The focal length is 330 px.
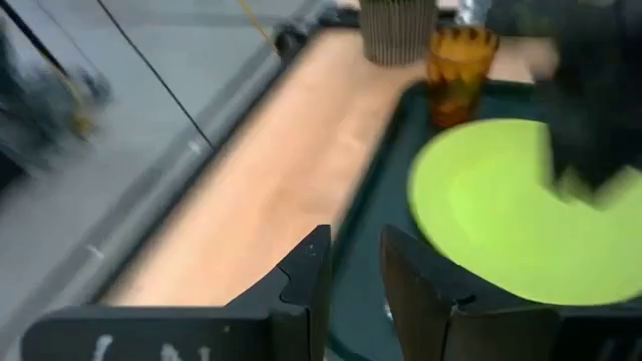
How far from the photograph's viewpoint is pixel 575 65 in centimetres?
17.1

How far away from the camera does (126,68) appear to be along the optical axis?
8.950ft

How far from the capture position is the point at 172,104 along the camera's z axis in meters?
2.270

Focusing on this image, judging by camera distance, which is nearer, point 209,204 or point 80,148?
point 209,204

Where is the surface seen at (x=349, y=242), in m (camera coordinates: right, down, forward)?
(0.031, 0.069, 0.383)

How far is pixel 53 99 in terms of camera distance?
94.25 inches

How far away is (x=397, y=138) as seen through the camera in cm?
48.1

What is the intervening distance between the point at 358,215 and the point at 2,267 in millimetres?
2027

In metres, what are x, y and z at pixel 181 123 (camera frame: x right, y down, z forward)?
(-0.931, -0.390, 2.113)

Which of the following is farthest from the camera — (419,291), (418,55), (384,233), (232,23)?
(232,23)

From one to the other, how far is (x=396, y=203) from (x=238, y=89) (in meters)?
2.106

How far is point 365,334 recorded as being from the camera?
318mm

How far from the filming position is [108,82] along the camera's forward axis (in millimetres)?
2615

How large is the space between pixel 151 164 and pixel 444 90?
6.142 feet

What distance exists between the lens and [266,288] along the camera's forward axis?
0.063m

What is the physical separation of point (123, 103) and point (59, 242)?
3.856ft

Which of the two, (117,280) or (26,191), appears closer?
(117,280)
